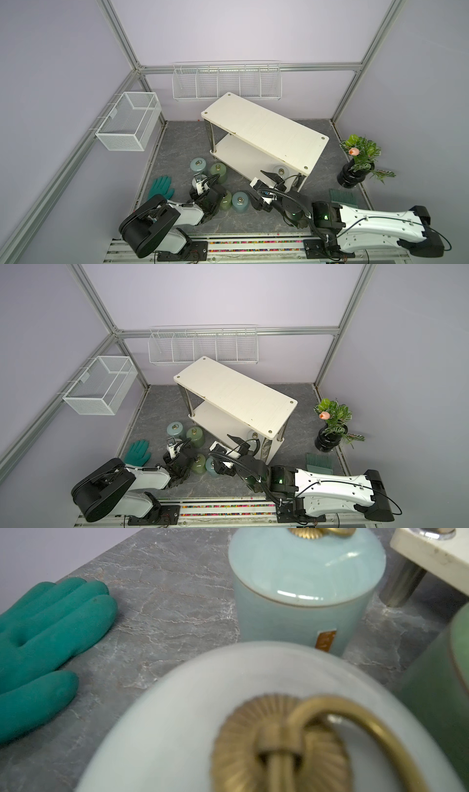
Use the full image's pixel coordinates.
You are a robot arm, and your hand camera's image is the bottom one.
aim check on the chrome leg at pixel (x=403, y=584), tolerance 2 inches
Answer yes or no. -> No
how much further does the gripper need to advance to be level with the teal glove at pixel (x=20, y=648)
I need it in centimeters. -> About 7.3 centimeters.
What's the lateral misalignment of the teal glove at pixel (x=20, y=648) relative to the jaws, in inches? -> From here, 7.0 inches to the left.
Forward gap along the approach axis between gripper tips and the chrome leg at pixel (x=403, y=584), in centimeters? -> 11.8 centimeters forward.
